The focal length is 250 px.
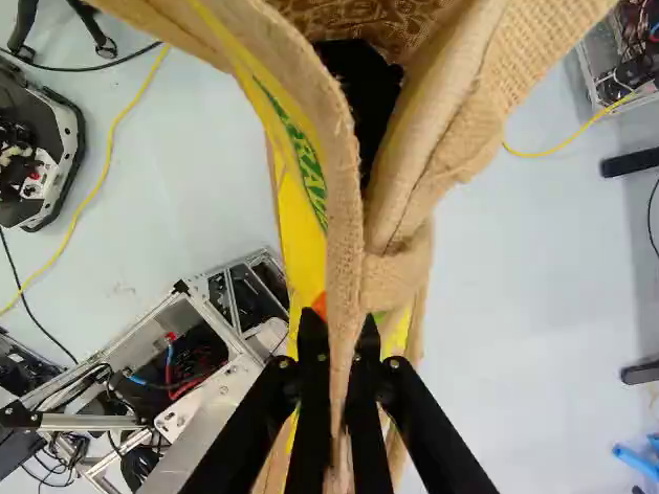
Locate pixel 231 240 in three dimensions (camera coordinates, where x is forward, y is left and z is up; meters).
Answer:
(1.033, 0.397, 0.025)

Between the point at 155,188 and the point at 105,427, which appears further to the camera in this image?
the point at 155,188

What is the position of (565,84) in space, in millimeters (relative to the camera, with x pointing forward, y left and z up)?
(859, -837, 580)

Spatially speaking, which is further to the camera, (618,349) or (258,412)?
(618,349)

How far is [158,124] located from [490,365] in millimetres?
1657

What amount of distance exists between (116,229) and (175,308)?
786mm

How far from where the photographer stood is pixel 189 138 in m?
0.998

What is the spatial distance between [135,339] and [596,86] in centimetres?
150.9

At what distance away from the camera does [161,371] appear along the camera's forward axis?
0.569 m

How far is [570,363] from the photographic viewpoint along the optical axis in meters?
0.976

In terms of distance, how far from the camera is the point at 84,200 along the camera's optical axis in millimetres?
1062

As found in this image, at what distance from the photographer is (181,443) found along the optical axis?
0.386 m

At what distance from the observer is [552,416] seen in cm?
100.9

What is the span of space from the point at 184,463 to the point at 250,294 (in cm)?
38.6

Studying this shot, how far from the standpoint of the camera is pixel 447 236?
0.961 meters

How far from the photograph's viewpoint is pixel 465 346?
1.007 metres

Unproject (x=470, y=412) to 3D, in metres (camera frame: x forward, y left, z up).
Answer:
(1.039, -0.624, -0.733)

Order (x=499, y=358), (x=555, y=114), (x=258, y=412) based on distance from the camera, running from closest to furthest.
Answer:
(x=258, y=412) → (x=555, y=114) → (x=499, y=358)

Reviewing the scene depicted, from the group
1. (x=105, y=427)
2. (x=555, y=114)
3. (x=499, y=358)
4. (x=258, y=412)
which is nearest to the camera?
(x=258, y=412)

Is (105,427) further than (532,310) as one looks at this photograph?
No

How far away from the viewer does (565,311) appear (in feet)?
3.131

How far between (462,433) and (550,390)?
0.422 m

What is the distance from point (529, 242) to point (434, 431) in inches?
44.26
